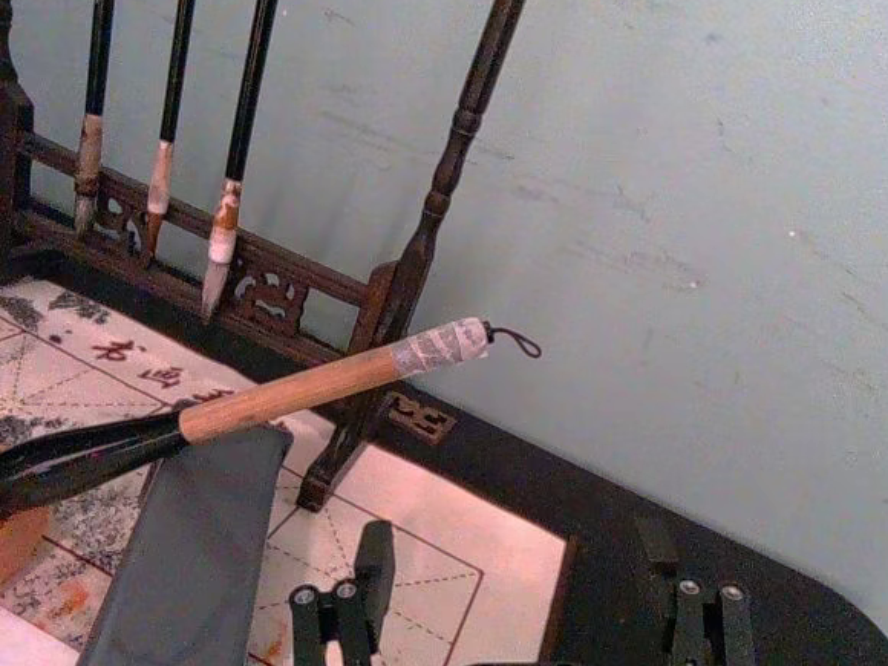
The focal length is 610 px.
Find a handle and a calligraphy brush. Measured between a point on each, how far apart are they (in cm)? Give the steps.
Handle: pixel (461, 340), depth ≈ 20.7 cm
Calligraphy brush: pixel (225, 218), depth ≈ 30.1 cm
Offset across the image ≈ 13.7 cm
Depth offset = 30.1 - 20.7 = 9.4 cm
Straight-line distance = sqrt(offset across the image^2 + depth offset^2) = sqrt(13.7^2 + 9.4^2) = 16.6 cm
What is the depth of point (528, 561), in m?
0.334
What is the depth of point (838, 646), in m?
0.358
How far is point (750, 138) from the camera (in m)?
0.342
